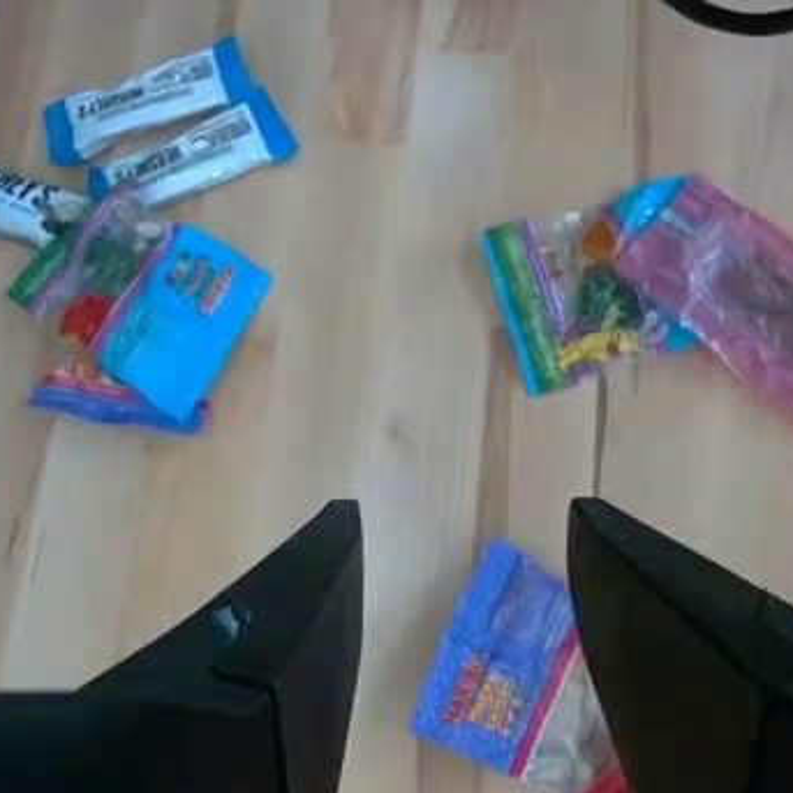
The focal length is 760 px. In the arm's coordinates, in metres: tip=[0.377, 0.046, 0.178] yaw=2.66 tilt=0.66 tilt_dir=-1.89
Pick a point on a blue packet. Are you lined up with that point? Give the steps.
Blue packet: at (172, 331)
Going straight down, the gripper lands at: (504, 602)
Gap right in the image ≈ -0.127 m
Gap up in the image ≈ 0.104 m
Image right, in the arm's axes = (cos(yaw), sin(yaw)) = (cos(2.66), sin(2.66)) = (-0.886, 0.463)
Image up, in the arm's axes = (-sin(yaw), cos(yaw)) = (-0.463, -0.886)
Move = gap right × image right + gap up × image up = -0.127 × (-0.886, 0.463) + 0.104 × (-0.463, -0.886) = (0.064, -0.151) m
Target = tip + move = (0.377, 0.046) + (0.064, -0.151) = (0.441, -0.105) m
Distance to move = √(0.064² + (-0.151)²) = 0.164 m
Lined up (within 0.02 m)? 0.164 ≥ 0.02, so no
